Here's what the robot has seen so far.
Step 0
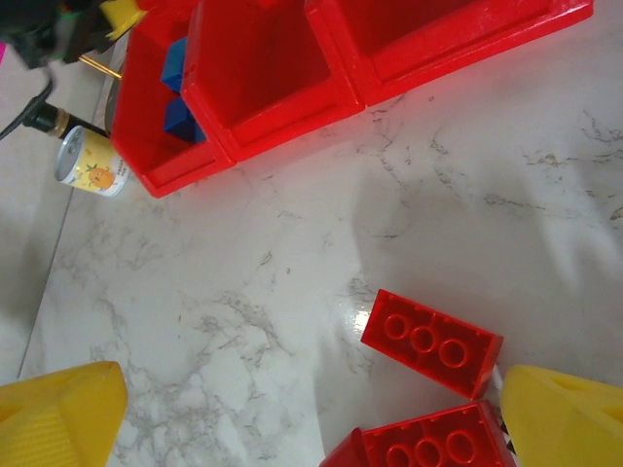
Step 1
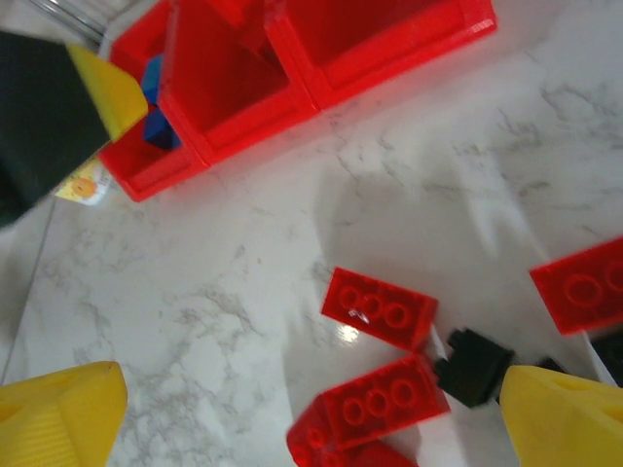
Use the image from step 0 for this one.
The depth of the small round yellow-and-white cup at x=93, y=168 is 46 centimetres.
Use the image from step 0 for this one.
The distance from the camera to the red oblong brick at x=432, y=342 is 19 centimetres.
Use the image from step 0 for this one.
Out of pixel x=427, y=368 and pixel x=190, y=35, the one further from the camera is pixel x=190, y=35.
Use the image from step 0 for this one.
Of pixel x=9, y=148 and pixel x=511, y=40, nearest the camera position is pixel x=511, y=40.
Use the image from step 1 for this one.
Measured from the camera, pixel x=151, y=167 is 37 centimetres away.
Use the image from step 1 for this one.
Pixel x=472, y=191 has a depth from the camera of 23 centimetres.
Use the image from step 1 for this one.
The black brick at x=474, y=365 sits 17 centimetres from the camera.
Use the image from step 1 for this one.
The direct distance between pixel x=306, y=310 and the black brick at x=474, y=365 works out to 13 centimetres.
